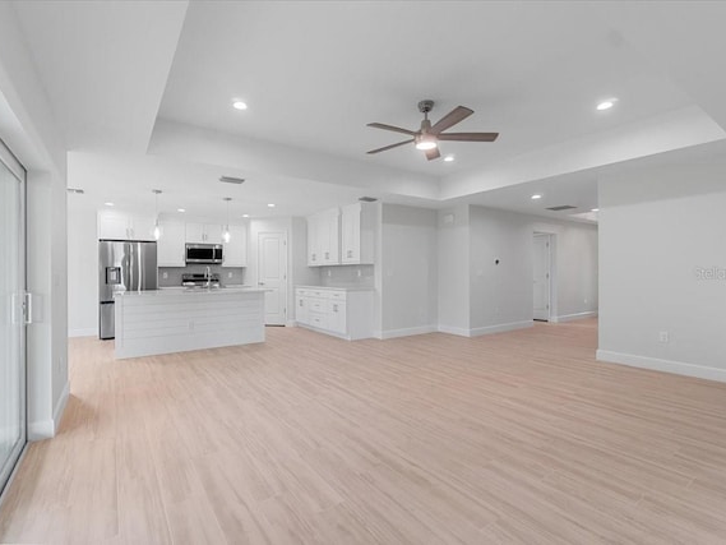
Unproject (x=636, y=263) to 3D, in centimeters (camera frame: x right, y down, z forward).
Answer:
(347, -11, 464)

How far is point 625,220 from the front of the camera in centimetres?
472

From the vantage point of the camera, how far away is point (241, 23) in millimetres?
2314

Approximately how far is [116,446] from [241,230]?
6479 mm

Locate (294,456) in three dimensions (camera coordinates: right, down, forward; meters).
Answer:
(-0.46, 1.21, 2.30)

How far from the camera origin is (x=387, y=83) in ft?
10.2

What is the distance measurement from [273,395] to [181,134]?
2976 mm

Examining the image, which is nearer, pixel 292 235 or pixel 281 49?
pixel 281 49

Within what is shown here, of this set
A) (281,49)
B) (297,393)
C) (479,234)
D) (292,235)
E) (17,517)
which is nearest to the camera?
(17,517)

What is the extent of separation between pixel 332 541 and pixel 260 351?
4022 mm

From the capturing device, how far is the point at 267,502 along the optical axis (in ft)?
6.02

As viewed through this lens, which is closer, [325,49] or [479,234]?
[325,49]

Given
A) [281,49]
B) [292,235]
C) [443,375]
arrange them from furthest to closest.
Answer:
[292,235]
[443,375]
[281,49]

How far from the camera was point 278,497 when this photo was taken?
1.88 meters

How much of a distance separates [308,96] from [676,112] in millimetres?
3774

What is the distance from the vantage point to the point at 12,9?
1.61 metres

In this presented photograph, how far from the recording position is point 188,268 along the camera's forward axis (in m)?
7.94

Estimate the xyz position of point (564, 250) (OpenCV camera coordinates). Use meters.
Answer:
(4.88, -0.53, 8.79)

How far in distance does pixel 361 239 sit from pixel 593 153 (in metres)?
3.65

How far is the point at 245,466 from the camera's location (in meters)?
2.16

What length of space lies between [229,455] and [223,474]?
0.75ft

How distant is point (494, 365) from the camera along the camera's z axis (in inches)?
182

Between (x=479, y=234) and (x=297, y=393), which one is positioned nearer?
(x=297, y=393)
